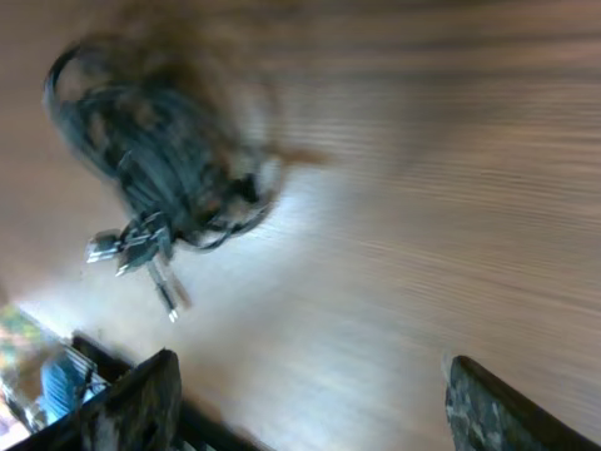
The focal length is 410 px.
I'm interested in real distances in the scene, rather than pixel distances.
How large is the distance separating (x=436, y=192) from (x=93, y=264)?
14.26 inches

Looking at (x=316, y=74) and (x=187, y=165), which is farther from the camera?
(x=187, y=165)

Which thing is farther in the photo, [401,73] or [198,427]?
[198,427]

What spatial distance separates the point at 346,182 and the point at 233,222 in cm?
8.0

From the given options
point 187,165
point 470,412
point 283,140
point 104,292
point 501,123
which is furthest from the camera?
point 104,292

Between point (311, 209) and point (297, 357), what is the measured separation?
0.11 m

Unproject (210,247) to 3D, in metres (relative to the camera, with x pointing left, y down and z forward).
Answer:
(0.053, 0.013, 0.244)

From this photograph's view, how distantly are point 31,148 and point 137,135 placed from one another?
0.21m

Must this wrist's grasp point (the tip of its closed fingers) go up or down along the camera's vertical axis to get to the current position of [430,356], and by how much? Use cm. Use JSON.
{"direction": "down", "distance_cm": 2.4}

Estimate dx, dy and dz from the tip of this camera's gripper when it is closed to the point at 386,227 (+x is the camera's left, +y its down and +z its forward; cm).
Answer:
(-3.0, -3.4, 6.4)

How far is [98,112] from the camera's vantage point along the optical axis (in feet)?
0.70

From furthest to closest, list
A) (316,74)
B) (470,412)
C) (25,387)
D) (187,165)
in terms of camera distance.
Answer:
(25,387) > (187,165) > (316,74) > (470,412)

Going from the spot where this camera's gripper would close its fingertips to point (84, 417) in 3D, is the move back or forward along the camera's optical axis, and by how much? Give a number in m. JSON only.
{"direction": "back", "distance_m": 0.032}

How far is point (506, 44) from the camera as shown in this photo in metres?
0.10

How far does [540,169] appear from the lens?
0.373ft

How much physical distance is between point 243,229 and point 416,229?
0.10 m

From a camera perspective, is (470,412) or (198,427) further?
(198,427)

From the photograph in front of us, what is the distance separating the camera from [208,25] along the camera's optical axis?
0.544ft

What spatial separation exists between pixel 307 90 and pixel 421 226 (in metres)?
0.07

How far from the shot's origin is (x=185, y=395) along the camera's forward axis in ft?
1.38

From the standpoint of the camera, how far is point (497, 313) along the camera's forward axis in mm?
146

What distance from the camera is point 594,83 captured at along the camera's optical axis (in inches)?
3.81

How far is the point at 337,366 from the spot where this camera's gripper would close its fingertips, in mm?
139

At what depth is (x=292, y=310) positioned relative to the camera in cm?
22.6

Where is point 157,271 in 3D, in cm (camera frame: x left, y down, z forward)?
(10.9, 3.5, 31.5)

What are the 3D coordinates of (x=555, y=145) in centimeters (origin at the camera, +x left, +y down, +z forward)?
(-7.0, -2.2, 10.8)

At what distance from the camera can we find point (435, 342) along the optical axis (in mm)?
172
